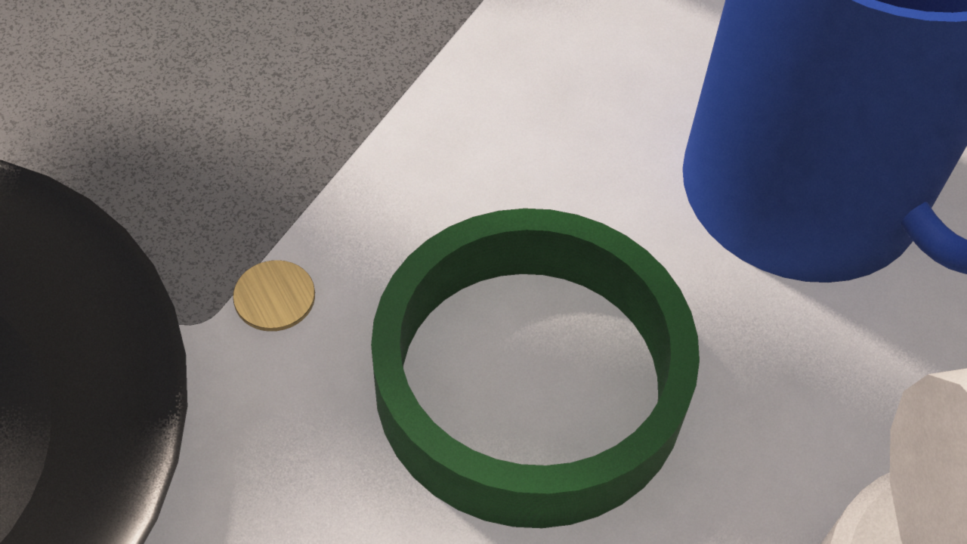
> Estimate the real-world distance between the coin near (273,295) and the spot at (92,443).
70 mm
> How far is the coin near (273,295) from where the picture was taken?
373 mm
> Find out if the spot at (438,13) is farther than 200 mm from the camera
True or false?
true
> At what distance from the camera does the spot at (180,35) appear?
434 mm
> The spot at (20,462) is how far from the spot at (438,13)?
213 mm
